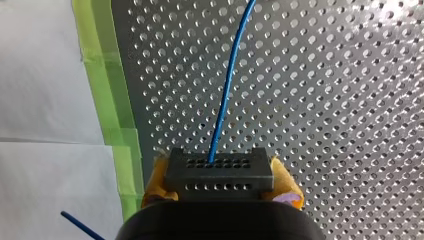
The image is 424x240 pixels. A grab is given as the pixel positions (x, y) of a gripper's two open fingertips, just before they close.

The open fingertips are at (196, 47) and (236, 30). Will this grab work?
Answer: No

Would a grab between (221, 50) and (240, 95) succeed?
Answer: Yes

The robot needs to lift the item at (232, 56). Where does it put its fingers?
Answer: [[216, 66], [245, 69]]

